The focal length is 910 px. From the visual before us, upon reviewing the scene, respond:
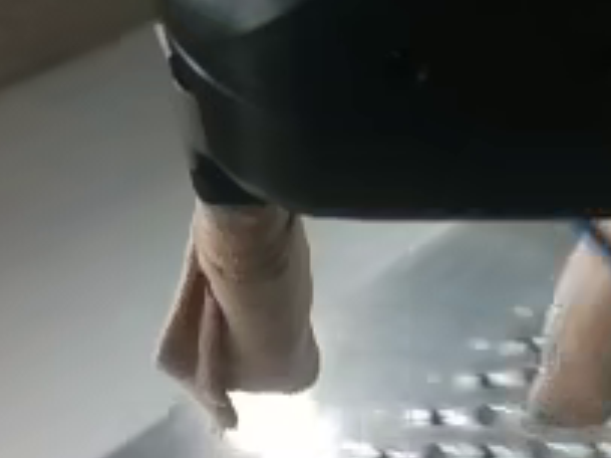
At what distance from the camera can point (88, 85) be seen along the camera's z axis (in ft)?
7.575

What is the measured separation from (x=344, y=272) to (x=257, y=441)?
47.49 inches

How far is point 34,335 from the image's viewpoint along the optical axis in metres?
1.504

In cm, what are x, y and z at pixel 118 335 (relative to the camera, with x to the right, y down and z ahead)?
(-29.2, 16.9, 145.8)

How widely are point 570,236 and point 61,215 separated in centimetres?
160.2

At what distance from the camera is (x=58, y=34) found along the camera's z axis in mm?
2416

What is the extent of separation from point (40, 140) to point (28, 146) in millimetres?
29

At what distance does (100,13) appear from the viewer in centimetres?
245.7

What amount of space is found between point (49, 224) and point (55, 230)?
3.4 centimetres

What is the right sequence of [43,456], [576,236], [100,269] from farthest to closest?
[100,269]
[43,456]
[576,236]

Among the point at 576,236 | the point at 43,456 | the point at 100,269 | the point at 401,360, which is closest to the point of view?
the point at 401,360

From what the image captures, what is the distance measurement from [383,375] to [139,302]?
1.285 m

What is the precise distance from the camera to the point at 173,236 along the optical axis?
166.5cm

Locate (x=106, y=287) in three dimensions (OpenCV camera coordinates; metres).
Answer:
(-0.334, 0.100, 1.575)

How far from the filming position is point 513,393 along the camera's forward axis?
250 millimetres

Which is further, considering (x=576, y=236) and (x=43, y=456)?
(x=43, y=456)

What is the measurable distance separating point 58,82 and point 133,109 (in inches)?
12.75

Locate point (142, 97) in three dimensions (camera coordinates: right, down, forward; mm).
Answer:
(-372, -299, 2190)

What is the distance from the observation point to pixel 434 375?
0.264 meters

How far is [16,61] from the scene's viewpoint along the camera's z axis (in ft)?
7.814

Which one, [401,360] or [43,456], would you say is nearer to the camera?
[401,360]

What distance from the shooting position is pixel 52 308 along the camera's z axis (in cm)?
155.3

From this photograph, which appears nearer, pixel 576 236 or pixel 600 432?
pixel 600 432
